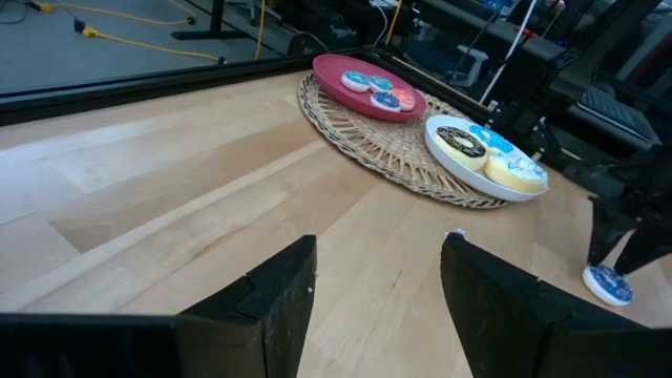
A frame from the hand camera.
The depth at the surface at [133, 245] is 225 millimeters.
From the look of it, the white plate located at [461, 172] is 443 millimeters from the camera.
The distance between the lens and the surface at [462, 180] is 446 millimeters.
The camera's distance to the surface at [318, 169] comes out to 371 millimeters.
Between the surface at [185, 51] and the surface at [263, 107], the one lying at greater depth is the surface at [185, 51].
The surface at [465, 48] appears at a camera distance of 979 millimeters.
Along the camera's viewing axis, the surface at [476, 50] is 969 millimeters out.
